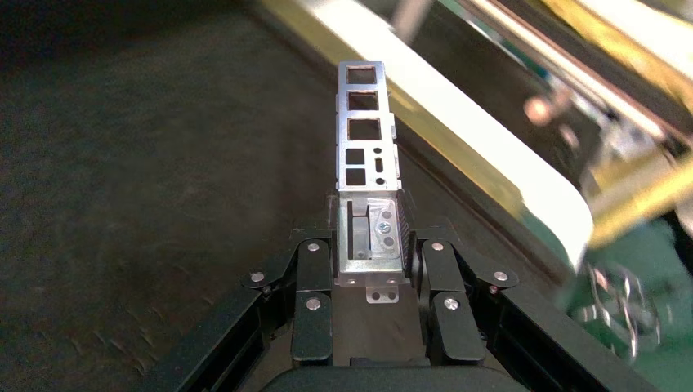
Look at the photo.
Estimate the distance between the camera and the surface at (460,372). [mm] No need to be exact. 72mm
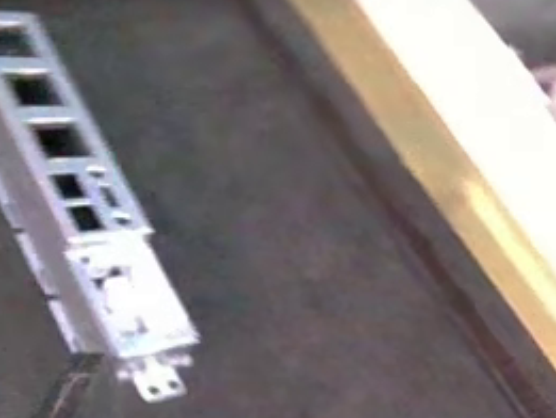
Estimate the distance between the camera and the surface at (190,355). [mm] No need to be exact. 299mm
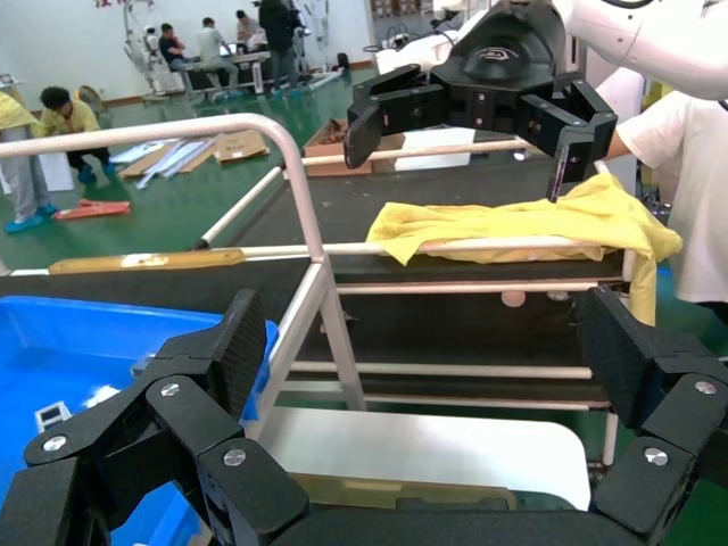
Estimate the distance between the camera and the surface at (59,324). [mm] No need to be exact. 615mm
